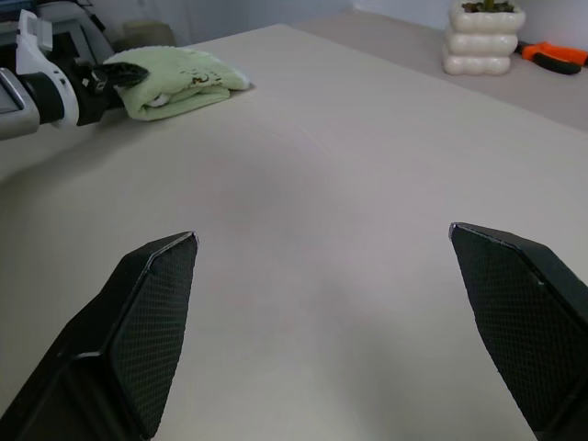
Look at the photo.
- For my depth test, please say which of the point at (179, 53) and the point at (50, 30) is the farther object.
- Looks like the point at (179, 53).
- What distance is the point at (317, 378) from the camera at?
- That's 7.8 in.
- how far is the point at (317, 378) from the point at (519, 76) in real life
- The distance is about 20.1 in.
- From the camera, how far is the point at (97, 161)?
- 15.7 in, roughly.
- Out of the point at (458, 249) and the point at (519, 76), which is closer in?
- The point at (458, 249) is nearer the lens.
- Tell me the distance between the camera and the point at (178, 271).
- 3.4 in or so.
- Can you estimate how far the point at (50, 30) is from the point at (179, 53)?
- Approximately 6.3 in.
